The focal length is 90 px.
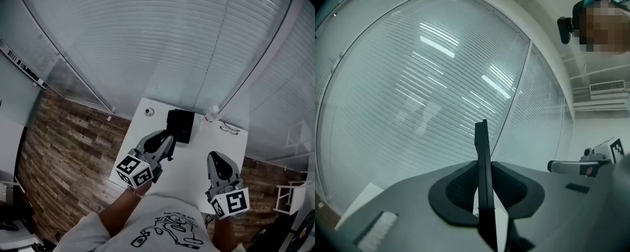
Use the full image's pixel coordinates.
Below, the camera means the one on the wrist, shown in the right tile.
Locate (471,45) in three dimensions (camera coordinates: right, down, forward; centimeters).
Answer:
(-2.0, -47.1, 38.9)

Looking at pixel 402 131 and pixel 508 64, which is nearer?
pixel 402 131

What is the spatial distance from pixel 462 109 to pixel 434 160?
0.898 feet

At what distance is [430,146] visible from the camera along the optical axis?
36.5 cm

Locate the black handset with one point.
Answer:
(482, 162)

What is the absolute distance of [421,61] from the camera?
0.31 meters

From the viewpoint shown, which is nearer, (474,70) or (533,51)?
(474,70)

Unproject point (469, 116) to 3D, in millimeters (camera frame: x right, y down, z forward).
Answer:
(-16, -45, 424)

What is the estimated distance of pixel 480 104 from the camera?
1.447 feet

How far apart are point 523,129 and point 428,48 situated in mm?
766

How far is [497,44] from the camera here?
0.45 meters

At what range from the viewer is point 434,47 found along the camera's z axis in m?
0.32

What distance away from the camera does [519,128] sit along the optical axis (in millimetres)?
546

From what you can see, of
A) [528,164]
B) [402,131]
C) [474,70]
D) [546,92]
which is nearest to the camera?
[402,131]

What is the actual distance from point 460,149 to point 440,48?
1.728ft

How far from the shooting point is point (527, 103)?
1.873 ft

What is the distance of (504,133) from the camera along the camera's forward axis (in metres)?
0.46

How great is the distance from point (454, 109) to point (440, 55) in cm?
28.2
